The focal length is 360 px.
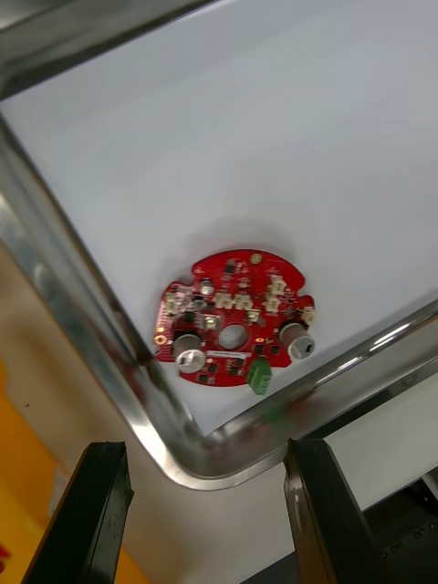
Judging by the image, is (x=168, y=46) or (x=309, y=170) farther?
(x=309, y=170)

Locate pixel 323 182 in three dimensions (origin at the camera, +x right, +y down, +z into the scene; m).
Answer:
(0.064, -0.057, 0.201)

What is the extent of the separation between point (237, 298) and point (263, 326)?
0.03 meters

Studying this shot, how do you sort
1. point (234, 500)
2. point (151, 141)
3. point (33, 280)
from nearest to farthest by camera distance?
point (33, 280) → point (151, 141) → point (234, 500)

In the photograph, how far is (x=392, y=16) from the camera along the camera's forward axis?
7.28 inches

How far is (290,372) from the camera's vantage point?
0.764ft

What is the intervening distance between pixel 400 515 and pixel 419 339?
452 millimetres

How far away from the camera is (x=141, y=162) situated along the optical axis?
17.6 cm

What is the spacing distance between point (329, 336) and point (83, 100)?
0.631 ft

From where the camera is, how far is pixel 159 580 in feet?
0.85

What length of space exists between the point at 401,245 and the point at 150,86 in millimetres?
174

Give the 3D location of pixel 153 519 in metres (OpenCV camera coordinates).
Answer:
(-0.039, 0.162, 0.243)

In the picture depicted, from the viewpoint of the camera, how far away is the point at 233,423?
0.23 meters

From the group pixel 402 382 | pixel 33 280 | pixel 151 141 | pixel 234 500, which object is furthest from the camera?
pixel 234 500

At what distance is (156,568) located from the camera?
0.26 m

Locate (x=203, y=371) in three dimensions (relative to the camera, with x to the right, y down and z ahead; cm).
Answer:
(-0.4, 5.3, 21.5)

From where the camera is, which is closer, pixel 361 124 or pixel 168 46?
pixel 168 46

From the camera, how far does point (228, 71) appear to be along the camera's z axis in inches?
6.86

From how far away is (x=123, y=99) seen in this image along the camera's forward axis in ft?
0.55

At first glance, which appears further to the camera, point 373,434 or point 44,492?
point 373,434

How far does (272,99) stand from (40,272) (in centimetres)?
14.1

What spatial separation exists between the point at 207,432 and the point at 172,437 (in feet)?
0.11

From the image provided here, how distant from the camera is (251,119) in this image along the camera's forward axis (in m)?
0.18
